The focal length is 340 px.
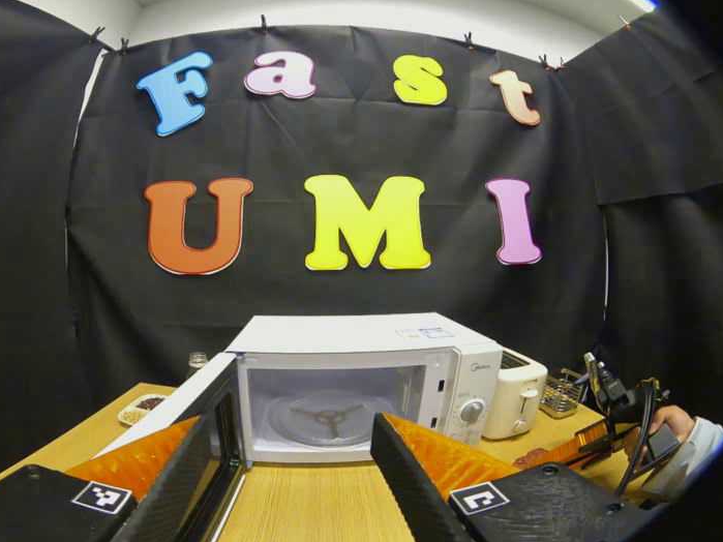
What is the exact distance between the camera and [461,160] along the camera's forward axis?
932mm

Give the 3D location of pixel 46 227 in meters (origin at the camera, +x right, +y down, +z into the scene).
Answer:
(-0.821, -0.142, 0.569)

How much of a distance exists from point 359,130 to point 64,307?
40.67 inches

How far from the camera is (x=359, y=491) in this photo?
0.382 metres

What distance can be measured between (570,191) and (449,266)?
55.6 cm

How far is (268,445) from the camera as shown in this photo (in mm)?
450

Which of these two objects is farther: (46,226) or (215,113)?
(215,113)

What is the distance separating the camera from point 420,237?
3.002 feet

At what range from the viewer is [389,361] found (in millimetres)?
432

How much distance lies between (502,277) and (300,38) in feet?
3.590

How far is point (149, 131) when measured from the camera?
0.753 metres

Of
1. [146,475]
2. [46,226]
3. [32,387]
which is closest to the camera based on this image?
[146,475]

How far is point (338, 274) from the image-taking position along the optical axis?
0.875 metres

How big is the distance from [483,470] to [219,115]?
1043 mm

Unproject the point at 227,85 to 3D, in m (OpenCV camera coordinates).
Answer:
(-0.385, -0.665, 0.815)

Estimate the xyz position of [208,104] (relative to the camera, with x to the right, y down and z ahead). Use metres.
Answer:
(-0.435, -0.579, 0.803)

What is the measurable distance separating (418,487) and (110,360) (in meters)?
0.972

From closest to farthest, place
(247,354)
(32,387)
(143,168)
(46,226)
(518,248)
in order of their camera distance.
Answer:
(247,354), (32,387), (46,226), (143,168), (518,248)

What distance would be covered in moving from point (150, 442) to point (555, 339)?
1.118 m

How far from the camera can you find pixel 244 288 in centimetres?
81.3

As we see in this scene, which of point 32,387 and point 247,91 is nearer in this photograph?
point 32,387

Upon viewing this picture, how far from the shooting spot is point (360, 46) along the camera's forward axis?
35.09 inches

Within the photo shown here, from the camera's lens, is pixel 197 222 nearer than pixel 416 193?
Yes
